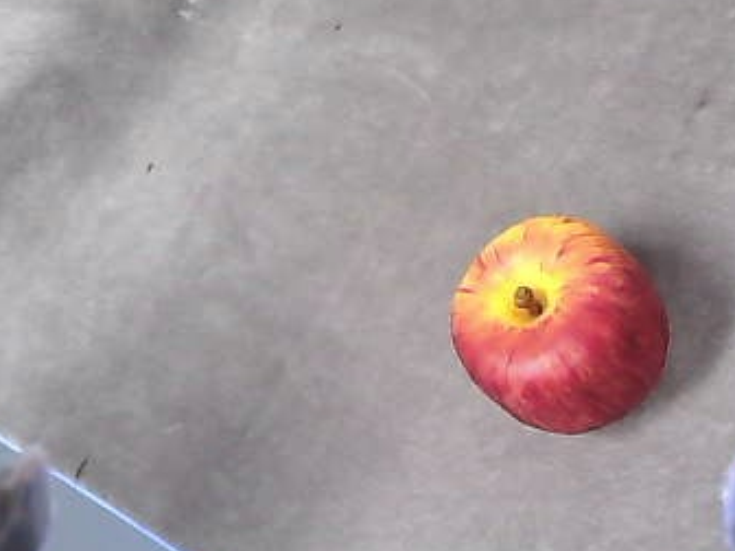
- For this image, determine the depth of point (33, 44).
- 61.0 centimetres
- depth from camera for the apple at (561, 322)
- 31.5 centimetres
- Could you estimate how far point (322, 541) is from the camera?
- 39.2 centimetres
